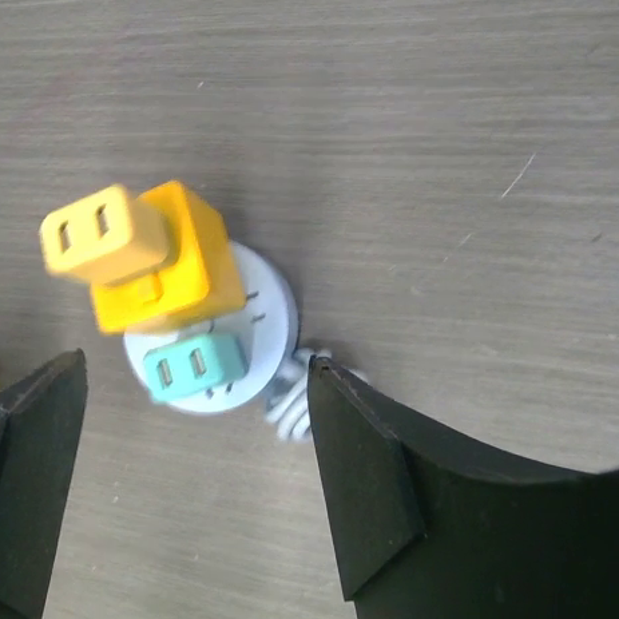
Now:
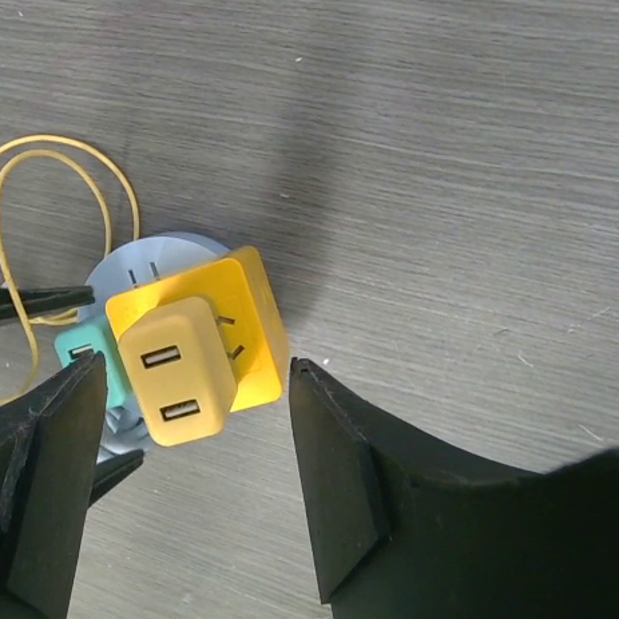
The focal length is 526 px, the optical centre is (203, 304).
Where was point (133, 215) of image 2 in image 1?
hidden
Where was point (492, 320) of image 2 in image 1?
[387, 263]
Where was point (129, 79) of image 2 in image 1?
[78, 117]
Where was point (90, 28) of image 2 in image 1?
[48, 85]
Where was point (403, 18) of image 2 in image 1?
[275, 46]
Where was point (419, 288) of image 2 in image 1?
[323, 245]
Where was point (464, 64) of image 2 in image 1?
[324, 70]
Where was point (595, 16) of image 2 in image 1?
[405, 27]
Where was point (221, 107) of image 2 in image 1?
[150, 127]
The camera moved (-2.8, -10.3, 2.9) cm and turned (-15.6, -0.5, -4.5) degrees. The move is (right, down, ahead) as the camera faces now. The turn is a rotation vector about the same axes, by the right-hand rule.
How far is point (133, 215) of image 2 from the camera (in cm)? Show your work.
Same point in image 1: hidden, so can't triangulate
Estimated depth: about 29.5 cm
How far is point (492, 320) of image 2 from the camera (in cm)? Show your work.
Same point in image 1: (387, 263)
Lens distortion: small
With the camera's turn undone = (387, 263) rotated by (15.6, 0.5, 4.5) degrees = (412, 128)
Disparity in y = 128 - 320 = -192 px
Pixels from centre = 128 - 304 = -176 px
Depth = (focal length * move down - pixels from centre * move ahead) / disparity = (526 * (-10.3) - (-176) * 2.9) / (-192) = (-5417.8 - (-510.4)) / (-192) = -4907.4 / (-192) = 25.6 cm
